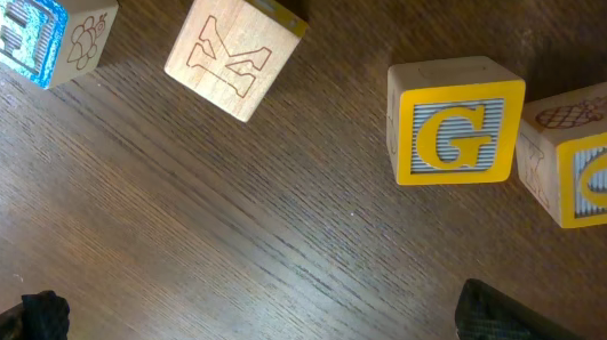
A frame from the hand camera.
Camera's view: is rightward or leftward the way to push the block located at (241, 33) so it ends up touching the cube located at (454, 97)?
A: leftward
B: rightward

B

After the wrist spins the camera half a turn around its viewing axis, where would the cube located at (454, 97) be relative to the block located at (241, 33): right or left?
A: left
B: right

A

